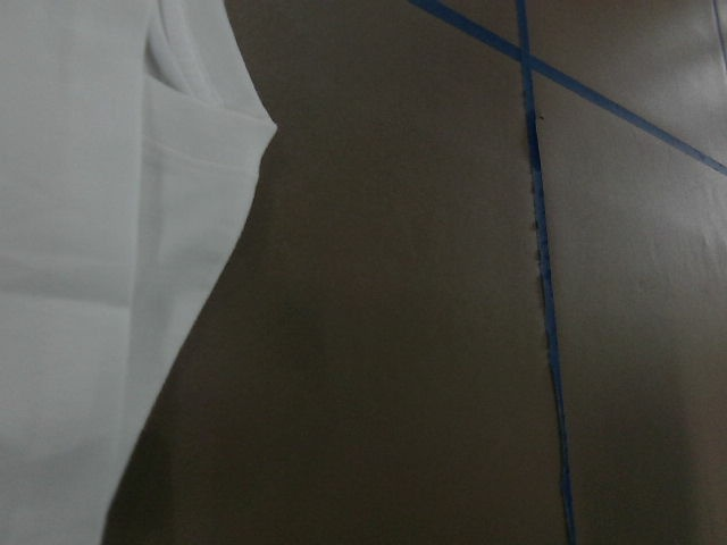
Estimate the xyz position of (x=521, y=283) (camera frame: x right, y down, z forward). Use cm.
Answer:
(8.7, 0.7, 29.1)

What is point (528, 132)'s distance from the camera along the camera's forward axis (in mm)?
323

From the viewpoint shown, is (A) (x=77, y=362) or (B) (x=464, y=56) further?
(B) (x=464, y=56)

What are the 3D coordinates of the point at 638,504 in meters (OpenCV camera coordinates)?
(0.170, 0.145, 0.325)

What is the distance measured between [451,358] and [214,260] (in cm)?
12.2

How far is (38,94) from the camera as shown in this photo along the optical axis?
0.493ft

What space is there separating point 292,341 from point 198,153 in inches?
2.95

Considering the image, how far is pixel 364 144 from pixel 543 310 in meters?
0.144

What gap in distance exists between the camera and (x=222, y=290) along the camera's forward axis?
183 millimetres

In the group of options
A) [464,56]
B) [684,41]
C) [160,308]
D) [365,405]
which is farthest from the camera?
[684,41]

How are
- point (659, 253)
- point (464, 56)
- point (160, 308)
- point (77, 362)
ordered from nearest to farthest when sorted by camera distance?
point (77, 362) → point (160, 308) → point (464, 56) → point (659, 253)

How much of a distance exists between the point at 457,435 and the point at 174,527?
12.8 cm

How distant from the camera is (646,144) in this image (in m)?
0.429

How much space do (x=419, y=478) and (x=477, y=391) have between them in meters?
0.053

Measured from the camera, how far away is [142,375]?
16.0cm

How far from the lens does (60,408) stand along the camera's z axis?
5.53 inches

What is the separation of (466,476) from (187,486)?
0.128 meters

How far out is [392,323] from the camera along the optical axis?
22.8cm

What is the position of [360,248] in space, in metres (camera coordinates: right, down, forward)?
(-0.002, -0.010, 0.224)

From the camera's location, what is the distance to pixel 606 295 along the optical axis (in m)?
0.345

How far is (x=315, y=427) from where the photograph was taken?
0.196 metres

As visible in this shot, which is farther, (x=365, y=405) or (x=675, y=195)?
(x=675, y=195)

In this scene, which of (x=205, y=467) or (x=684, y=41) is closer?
(x=205, y=467)
